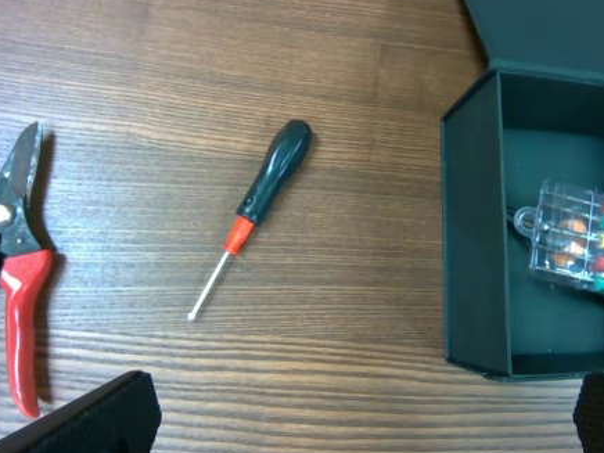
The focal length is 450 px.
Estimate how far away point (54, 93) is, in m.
0.28
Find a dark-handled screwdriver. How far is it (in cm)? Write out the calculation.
Location: (291, 143)
Edges: (188, 315), (304, 122)
Size in pixels = sqrt((304 - 188)**2 + (315 - 122)**2) = 225 px
Physical size ~ 14.5 cm
Depth = focal length * physical size / size in pixels = 450 * 14.5 / 225 = 29.0 cm
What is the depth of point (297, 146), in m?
0.29
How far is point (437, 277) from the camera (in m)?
0.32
